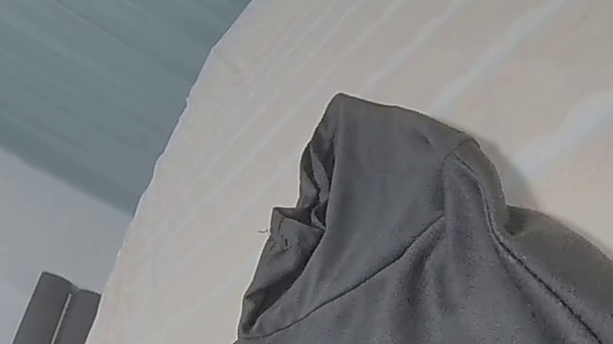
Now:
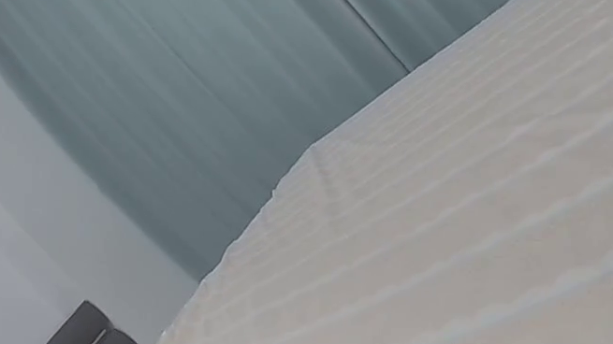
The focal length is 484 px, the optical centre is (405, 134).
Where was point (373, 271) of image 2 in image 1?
[278, 104]
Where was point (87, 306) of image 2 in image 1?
[47, 276]
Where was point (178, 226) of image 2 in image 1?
[110, 173]
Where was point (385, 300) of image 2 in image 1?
[290, 118]
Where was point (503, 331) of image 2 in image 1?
[381, 87]
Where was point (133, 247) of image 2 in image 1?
[73, 207]
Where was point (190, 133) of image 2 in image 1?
[94, 75]
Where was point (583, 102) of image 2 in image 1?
out of view
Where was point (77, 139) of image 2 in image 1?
out of view
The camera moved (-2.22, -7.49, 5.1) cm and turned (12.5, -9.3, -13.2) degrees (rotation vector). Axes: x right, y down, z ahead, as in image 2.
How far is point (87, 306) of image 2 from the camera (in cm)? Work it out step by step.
Match in image 1: (47, 276)
Lens distortion: too large to triangulate
Estimated depth ≈ 182.0 cm
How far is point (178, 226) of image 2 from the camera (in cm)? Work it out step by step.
Match in image 1: (110, 173)
Lens distortion: too large to triangulate
Estimated depth ≈ 216.5 cm
